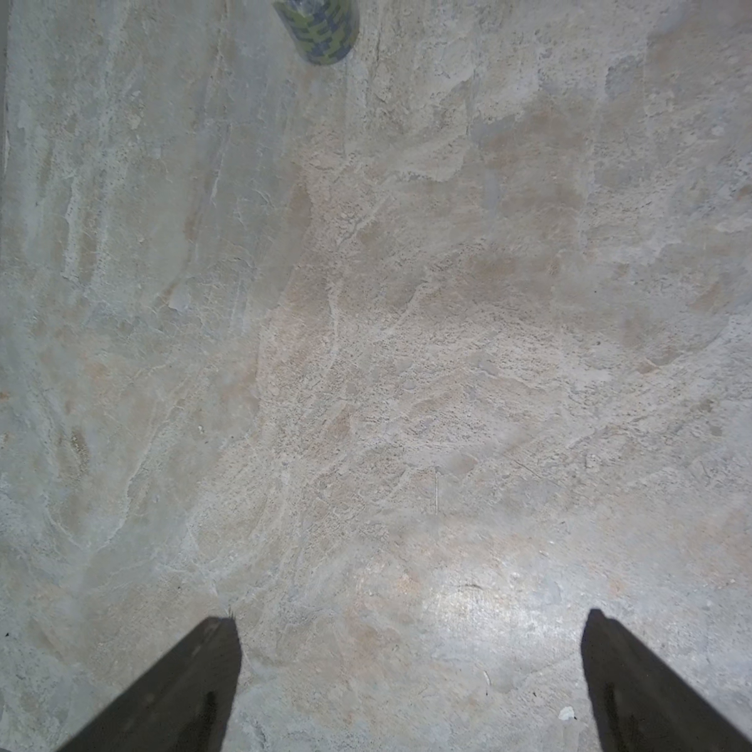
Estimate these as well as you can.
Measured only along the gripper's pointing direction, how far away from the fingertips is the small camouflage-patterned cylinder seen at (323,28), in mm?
209 mm
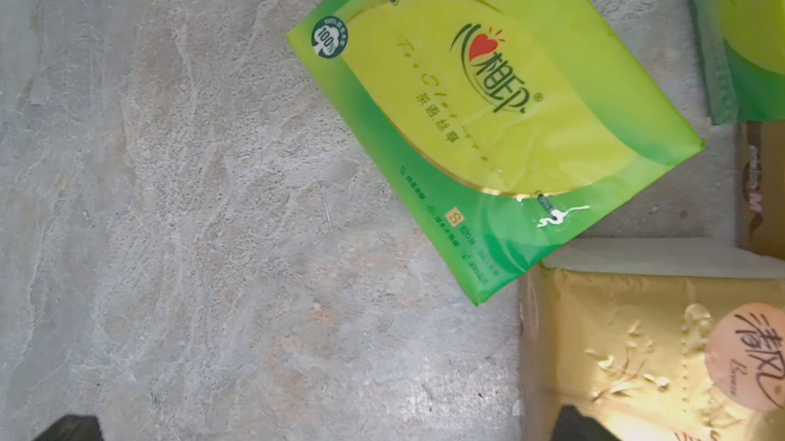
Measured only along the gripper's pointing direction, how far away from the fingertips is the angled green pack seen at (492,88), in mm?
106 mm
